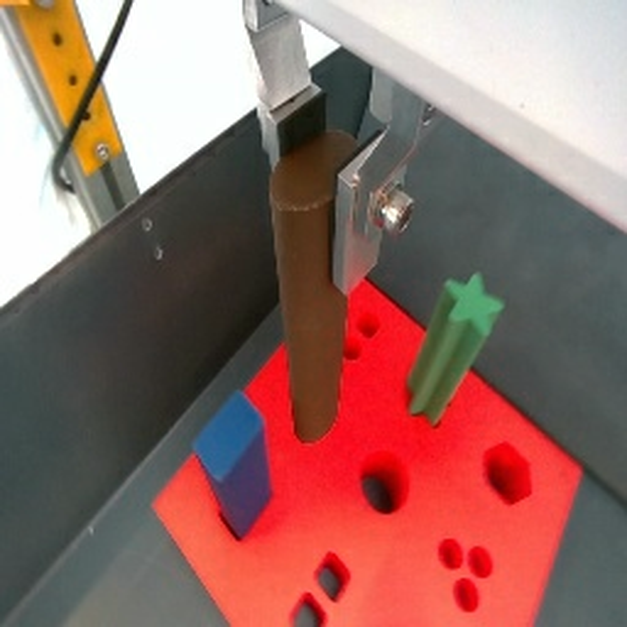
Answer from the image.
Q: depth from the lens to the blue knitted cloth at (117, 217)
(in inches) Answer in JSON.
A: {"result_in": null}
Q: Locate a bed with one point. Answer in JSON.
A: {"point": null}
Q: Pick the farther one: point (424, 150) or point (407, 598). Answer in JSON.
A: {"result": "point (424, 150)"}
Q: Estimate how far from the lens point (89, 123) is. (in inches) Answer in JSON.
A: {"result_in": 10.5}
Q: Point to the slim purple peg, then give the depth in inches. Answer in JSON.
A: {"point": null, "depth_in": null}
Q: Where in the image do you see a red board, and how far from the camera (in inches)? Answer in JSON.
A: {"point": [525, 552], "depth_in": 10.4}
